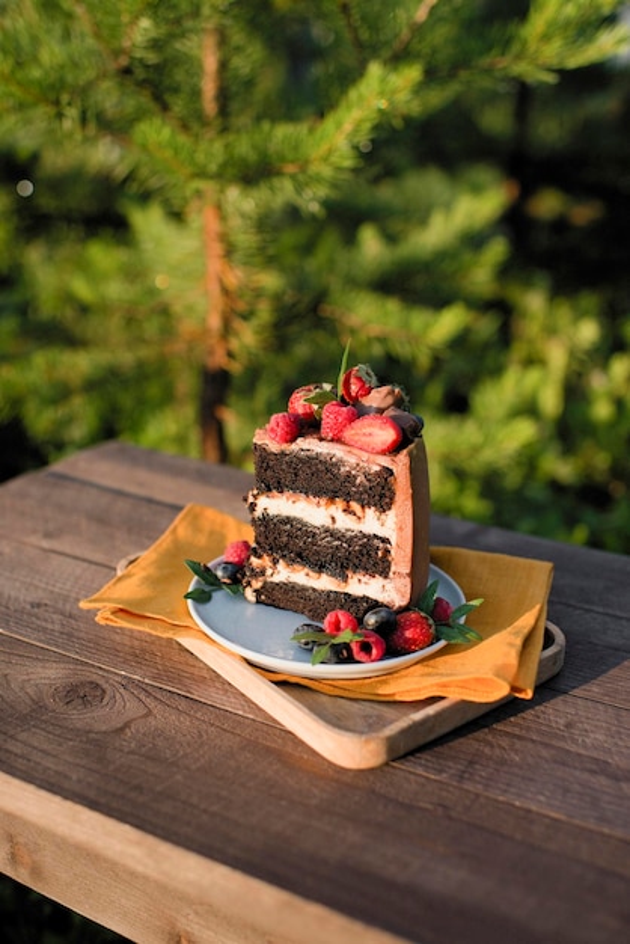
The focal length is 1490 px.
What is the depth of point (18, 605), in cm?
110.5
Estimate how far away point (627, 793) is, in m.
0.898
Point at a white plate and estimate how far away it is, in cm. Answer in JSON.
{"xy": [281, 625], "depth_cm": 104.3}
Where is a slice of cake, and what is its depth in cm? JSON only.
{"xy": [341, 501], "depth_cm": 104.0}
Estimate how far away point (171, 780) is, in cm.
89.9
